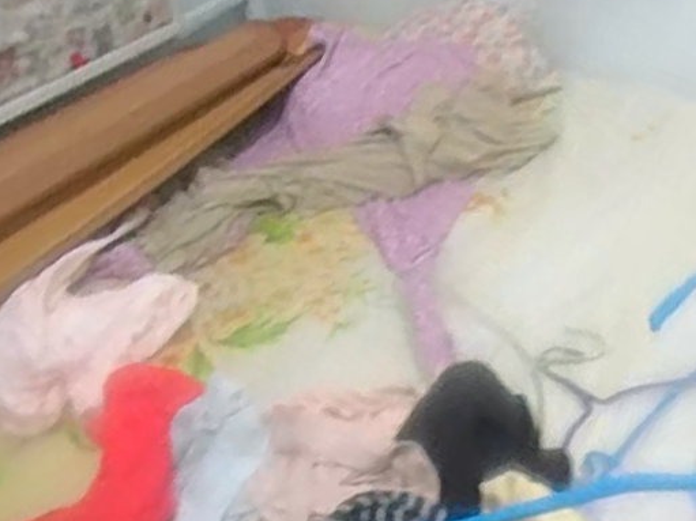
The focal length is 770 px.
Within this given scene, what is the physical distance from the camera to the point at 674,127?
128.0 cm

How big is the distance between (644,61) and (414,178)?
588 mm

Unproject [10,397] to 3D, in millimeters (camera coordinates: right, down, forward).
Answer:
(-346, 146, 862)

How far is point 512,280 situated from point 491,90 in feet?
1.593

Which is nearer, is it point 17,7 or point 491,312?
point 491,312

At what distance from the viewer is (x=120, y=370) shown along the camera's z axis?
2.901 feet

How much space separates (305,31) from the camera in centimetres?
150.3

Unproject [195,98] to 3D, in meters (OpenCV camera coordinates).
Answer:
(-0.242, -0.265, 1.330)

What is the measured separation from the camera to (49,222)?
1102 mm

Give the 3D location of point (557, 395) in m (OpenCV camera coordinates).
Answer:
(0.228, 0.146, 0.800)

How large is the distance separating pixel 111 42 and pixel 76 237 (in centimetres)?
56.5

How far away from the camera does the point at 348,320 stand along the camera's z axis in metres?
0.937

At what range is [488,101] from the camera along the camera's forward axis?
132.5cm

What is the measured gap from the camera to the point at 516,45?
55.55 inches

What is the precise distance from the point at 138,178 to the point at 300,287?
1.082 feet

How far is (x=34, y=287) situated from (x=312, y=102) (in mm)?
527

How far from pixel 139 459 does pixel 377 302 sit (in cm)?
34.3

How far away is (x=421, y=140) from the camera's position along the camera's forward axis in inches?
45.38

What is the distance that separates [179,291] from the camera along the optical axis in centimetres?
96.0
